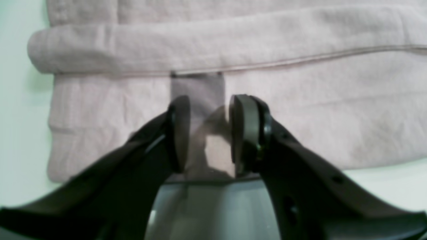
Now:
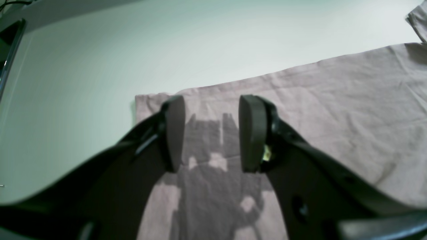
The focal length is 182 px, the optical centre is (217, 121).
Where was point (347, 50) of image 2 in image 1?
out of view
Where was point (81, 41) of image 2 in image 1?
out of view
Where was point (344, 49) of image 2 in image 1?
out of view
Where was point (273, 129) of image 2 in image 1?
on the gripper
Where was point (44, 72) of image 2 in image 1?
out of view
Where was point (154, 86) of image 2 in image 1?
out of view
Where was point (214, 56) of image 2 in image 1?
out of view
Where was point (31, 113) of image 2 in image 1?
out of view
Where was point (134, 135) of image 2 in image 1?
on the gripper
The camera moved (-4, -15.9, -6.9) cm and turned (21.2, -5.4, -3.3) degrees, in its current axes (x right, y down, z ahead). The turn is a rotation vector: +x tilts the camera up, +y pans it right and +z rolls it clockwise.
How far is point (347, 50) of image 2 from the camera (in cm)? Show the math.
Same point in image 1: out of view, so can't triangulate
Depth ≈ 23.2 cm
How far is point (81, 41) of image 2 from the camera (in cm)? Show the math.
Same point in image 1: out of view, so can't triangulate
Depth ≈ 35.8 cm
